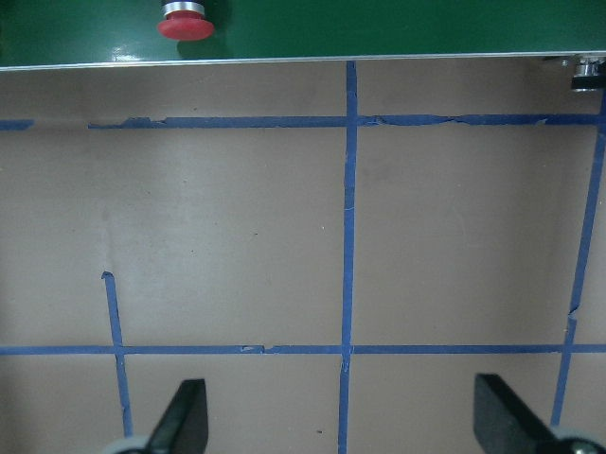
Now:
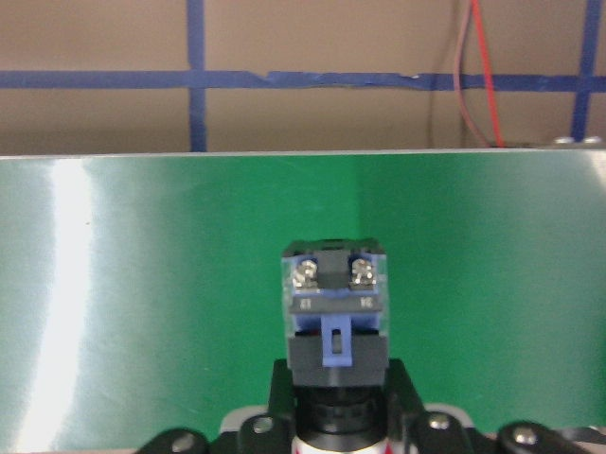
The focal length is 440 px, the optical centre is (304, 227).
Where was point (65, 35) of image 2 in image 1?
out of view
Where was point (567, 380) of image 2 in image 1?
out of view
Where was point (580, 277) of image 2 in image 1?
out of view
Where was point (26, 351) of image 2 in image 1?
out of view
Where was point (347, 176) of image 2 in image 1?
out of view
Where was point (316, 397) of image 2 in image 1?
out of view
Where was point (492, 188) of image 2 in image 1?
out of view
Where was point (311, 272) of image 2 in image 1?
out of view
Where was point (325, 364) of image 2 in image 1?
out of view
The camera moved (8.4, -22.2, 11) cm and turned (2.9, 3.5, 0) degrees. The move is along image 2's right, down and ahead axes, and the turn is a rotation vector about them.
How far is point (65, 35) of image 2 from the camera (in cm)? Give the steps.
In image 1: out of view, so can't triangulate
Estimated depth ≈ 25.2 cm
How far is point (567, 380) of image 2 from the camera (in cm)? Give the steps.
In image 1: out of view, so can't triangulate
Estimated depth ≈ 23.5 cm
